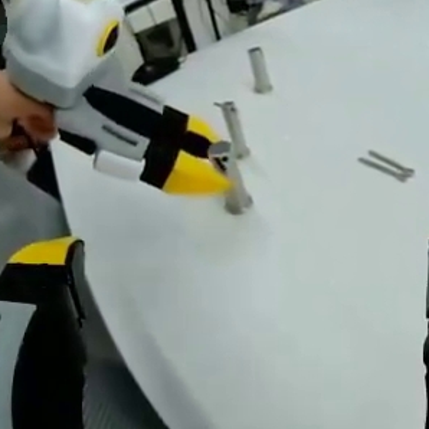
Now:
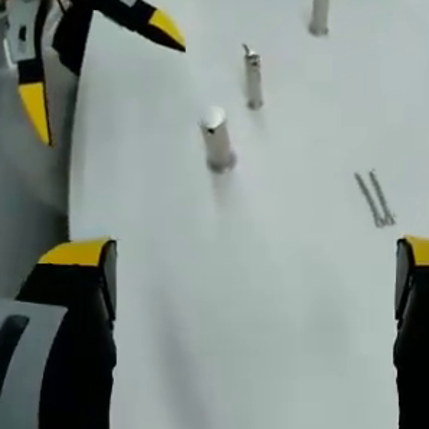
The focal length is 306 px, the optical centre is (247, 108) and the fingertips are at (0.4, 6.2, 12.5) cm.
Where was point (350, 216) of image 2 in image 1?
[371, 187]
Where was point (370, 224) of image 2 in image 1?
[391, 183]
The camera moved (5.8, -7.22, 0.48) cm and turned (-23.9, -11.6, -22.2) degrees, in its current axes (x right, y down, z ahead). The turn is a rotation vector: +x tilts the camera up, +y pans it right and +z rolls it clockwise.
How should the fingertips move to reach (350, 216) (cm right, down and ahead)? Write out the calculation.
In image 1: (371, 187)
Lens distortion: large, but it has little effect on this depth
With the camera's turn undone = (371, 187) rotated by (23.9, 11.6, 22.2) degrees = (423, 117)
Shift in y = 117 - 216 = -99 px
Pixels from centre = 117 - 108 = 9 px
Depth = (focal length * move down - pixels from centre * move ahead) / shift = (306 * (-7.22) - 9 * 0.48) / (-99) = (-2209.32 - 4.32) / (-99) = -2213.64 / (-99) = 22.4 cm
Right of the camera ≈ 8.2 cm
Down from the camera ≈ 8.6 cm
Offset = (right, down, depth) - fingertips = (8.2, 8.6, 22.4) - (0.4, 6.2, 12.5) = (7.8, 2.4, 9.9) cm
Between the fingers? no
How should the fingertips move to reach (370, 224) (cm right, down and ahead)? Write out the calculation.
In image 1: (391, 183)
Lens distortion: large, but it has little effect on this depth
With the camera's turn undone = (391, 183) rotated by (23.9, 11.6, 22.2) degrees = (446, 122)
Shift in y = 122 - 224 = -102 px
Pixels from centre = 122 - 108 = 14 px
Depth = (focal length * move down - pixels from centre * move ahead) / shift = (306 * (-7.22) - 14 * 0.48) / (-102) = (-2209.32 - 6.72) / (-102) = -2216.04 / (-102) = 21.7 cm
Right of the camera ≈ 9.8 cm
Down from the camera ≈ 9.4 cm
Offset = (right, down, depth) - fingertips = (9.8, 9.4, 21.7) - (0.4, 6.2, 12.5) = (9.4, 3.2, 9.2) cm
Between the fingers? no
